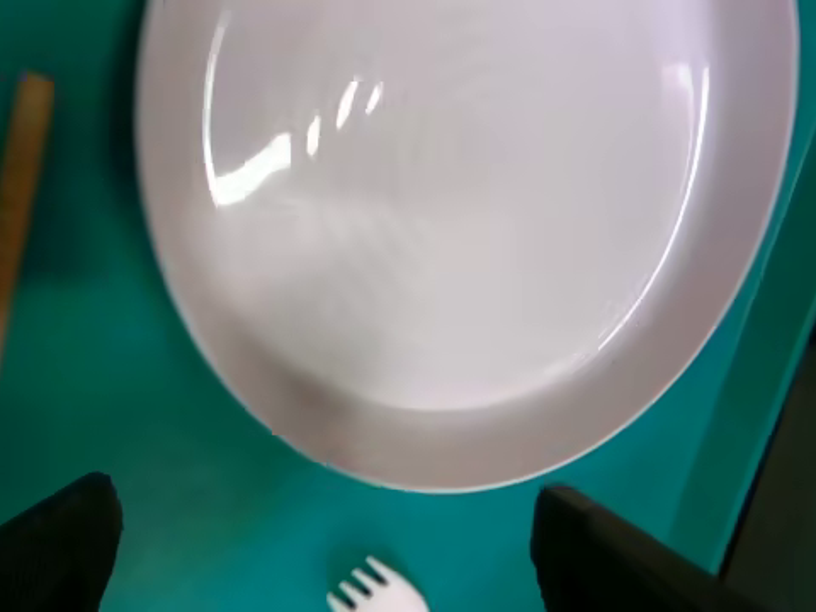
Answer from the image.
need the TCP aimed at the fork, camera frame up or down?
Down.
If the end effector should aim straight at the plate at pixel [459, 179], what in-plane move is needed?
Move 3.7 cm right and 3.7 cm up.
Teleop check — nudging the hand 4.8 cm forward, would it still be short of the plate?
Yes.
how far left or right do the fingers have to go to be in line with the fork
Estimate: 2.1 cm right.
